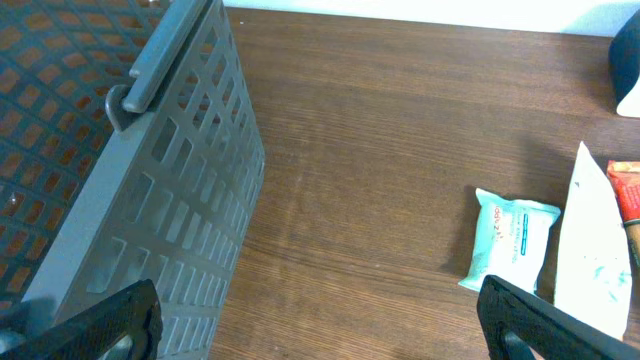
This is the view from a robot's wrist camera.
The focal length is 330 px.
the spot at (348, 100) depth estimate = 18.8 inches
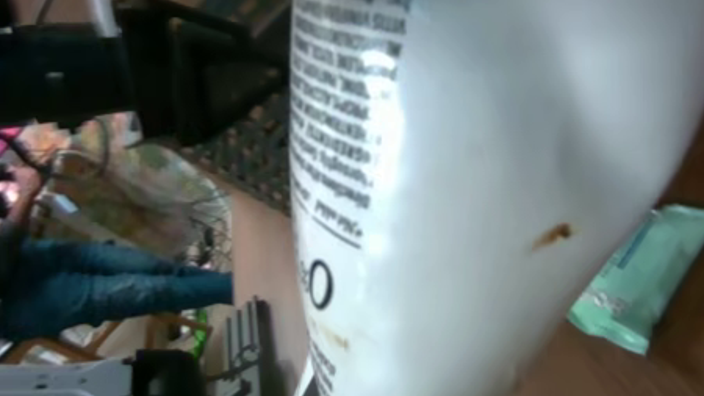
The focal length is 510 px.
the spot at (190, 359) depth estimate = 19.6 inches
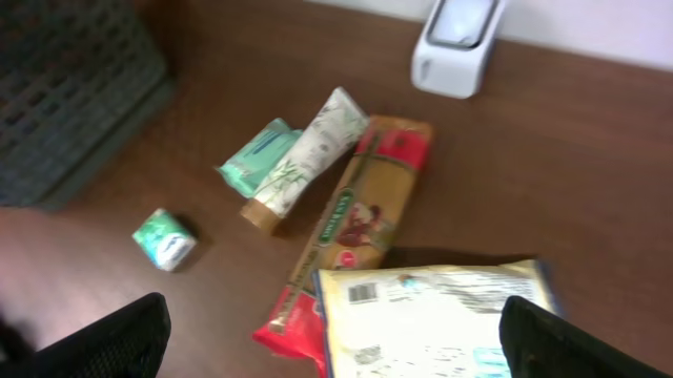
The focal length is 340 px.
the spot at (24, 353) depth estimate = 17.4 inches
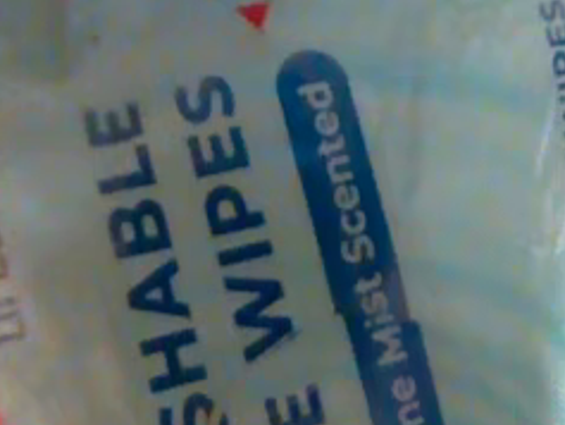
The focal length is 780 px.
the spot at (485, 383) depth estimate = 2.4 inches
